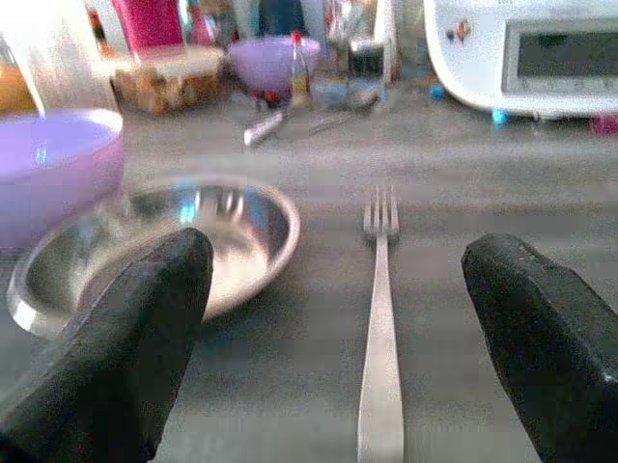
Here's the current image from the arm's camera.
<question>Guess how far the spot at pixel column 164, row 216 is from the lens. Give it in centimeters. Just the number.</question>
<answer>24.7</answer>
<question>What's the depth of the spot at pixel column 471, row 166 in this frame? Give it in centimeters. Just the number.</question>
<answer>33.3</answer>
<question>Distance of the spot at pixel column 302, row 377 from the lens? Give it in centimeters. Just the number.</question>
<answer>15.8</answer>
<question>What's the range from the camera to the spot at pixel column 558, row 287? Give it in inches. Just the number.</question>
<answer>2.8</answer>
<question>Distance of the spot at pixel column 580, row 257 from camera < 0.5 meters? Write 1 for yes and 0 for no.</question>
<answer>1</answer>
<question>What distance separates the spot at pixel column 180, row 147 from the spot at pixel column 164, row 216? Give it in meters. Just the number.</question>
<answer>0.191</answer>
